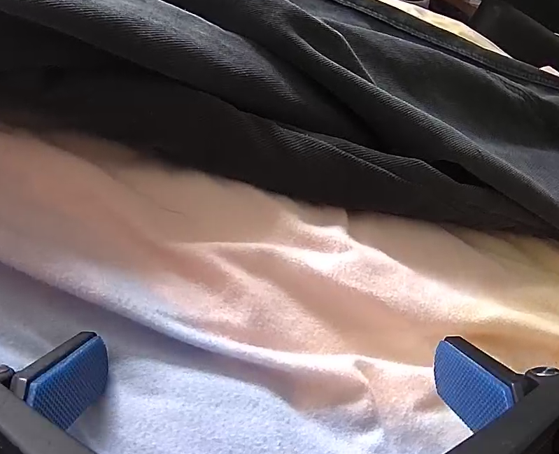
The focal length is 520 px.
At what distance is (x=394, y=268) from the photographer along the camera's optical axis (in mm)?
227

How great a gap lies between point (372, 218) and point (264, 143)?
2.67 inches

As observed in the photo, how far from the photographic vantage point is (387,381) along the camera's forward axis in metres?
0.189

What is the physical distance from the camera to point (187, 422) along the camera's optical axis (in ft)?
0.492

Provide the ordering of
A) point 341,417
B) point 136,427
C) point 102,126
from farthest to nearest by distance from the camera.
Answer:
1. point 102,126
2. point 341,417
3. point 136,427

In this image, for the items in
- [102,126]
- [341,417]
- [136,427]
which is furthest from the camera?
[102,126]

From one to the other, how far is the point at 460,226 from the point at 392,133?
0.222 feet

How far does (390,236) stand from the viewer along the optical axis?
25.0 centimetres

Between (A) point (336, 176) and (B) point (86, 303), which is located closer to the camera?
(B) point (86, 303)

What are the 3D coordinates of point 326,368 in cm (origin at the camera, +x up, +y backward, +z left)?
(-5.0, -18.1, -1.7)

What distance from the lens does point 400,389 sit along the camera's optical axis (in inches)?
7.46

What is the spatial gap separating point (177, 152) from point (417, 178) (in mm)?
117

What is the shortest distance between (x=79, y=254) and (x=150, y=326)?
0.116 feet

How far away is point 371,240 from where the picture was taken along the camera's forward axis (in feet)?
0.795

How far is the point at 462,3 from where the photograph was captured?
1.298 m

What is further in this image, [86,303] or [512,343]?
[512,343]

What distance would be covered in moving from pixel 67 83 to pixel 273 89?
3.49 inches

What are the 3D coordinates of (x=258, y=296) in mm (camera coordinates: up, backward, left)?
(-26, -193, 8)

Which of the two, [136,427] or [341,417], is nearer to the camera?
[136,427]

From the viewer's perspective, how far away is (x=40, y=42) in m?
0.175

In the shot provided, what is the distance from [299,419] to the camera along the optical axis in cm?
16.7

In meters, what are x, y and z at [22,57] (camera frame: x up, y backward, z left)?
(0.063, -0.173, 0.096)

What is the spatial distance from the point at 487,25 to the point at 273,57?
100.8 cm
